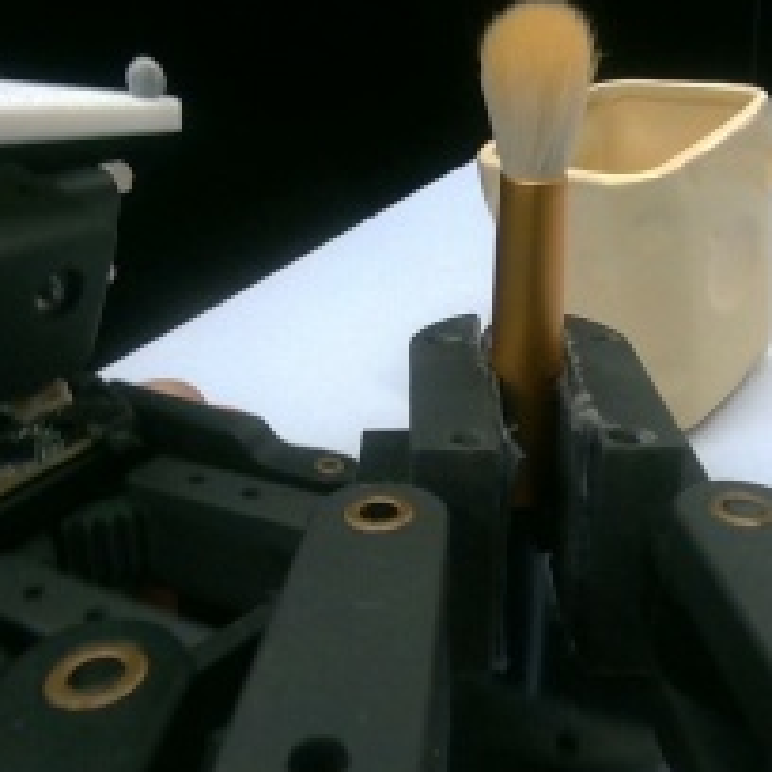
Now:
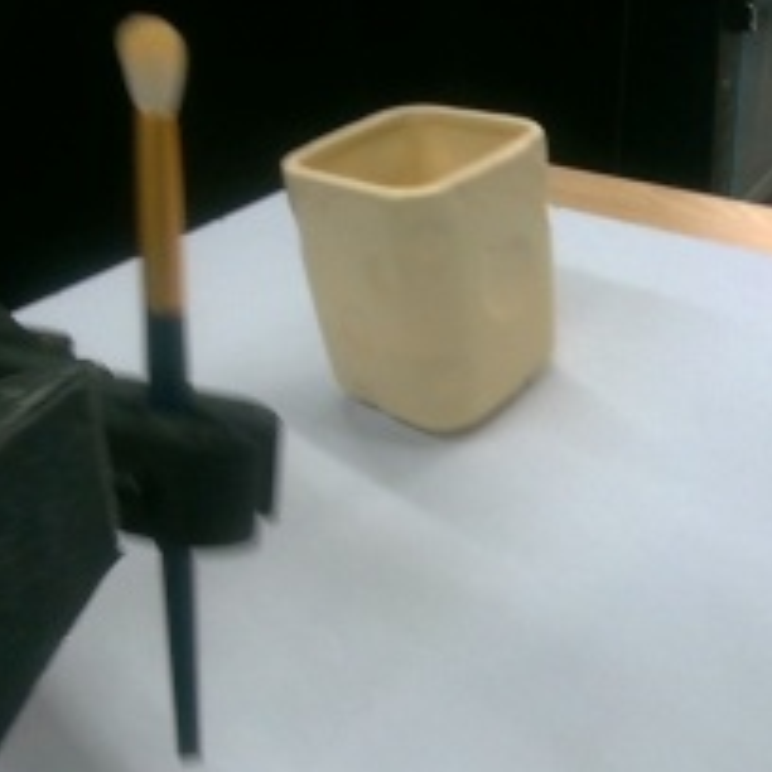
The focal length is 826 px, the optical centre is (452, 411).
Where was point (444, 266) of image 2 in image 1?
[670, 257]
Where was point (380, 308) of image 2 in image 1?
[591, 306]
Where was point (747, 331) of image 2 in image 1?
out of view
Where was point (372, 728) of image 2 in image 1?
out of view
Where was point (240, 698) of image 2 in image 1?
hidden
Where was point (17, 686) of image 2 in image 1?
on the gripper
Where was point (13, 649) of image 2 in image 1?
on the gripper
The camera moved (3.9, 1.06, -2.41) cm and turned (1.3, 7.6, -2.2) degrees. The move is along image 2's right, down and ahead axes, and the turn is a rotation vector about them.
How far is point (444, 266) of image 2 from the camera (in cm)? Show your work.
In image 1: (670, 257)
Lens distortion: small
Corrected for the turn = (670, 257) rotated by (-1.3, -7.6, 2.2) degrees = (561, 286)
Shift in x = 561 − 444 = 117 px
Pixels from centre = 561 − 452 = 109 px
Depth = (focal length × move right − pixels from centre × move ahead) / shift = (826 × 3.9 − 109 × (-2.41)) / 117 = (3221.4 − (-262.69)) / 117 = 3484.09 / 117 = 29.8 cm
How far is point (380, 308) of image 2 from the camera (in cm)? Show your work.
In image 1: (591, 306)
Lens distortion: small
Corrected for the turn = (591, 306) rotated by (-1.3, -7.6, 2.2) degrees = (483, 330)
Shift in x = 483 − 380 = 103 px
Pixels from centre = 483 − 452 = 31 px
Depth = (focal length × move right − pixels from centre × move ahead) / shift = (826 × 3.9 − 31 × (-2.41)) / 103 = (3221.4 − (-74.71)) / 103 = 3296.11 / 103 = 32.0 cm
